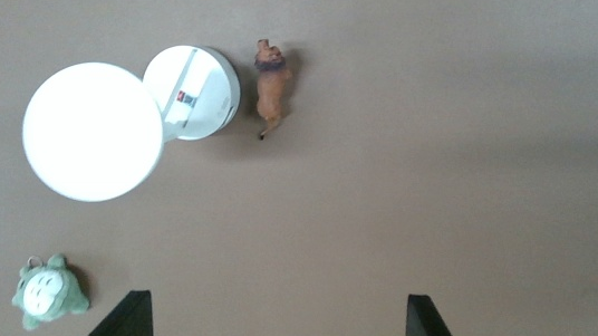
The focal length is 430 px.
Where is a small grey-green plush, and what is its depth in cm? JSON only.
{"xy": [49, 291], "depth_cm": 62.7}
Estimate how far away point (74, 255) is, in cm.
67.1
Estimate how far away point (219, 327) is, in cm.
65.8
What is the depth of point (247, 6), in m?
0.536
